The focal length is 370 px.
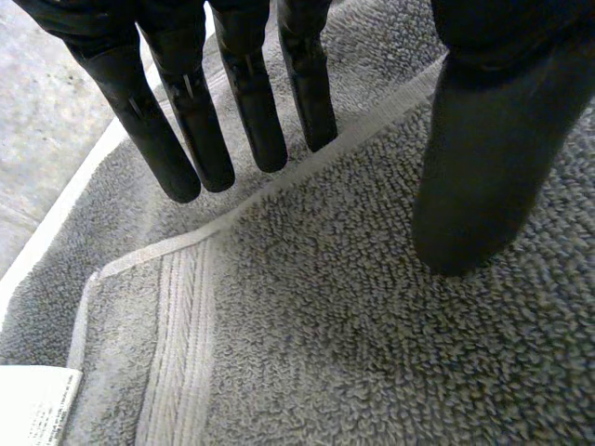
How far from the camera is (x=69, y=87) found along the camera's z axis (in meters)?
0.54

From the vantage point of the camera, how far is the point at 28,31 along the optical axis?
0.50 metres

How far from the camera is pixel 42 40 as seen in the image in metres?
0.52

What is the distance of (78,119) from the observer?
0.54m

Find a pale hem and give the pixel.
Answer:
[372, 122]

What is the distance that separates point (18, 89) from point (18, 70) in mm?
27

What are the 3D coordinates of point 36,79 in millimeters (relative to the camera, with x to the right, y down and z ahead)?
(-366, -206, 506)

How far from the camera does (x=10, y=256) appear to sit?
470mm

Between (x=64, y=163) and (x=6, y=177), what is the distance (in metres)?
0.07

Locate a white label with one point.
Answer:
[33,404]

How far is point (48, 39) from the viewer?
1.711ft

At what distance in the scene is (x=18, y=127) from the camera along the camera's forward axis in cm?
48.6

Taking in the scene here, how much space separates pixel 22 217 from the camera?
0.48m

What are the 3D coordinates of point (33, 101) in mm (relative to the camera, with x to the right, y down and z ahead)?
(-368, -173, 501)
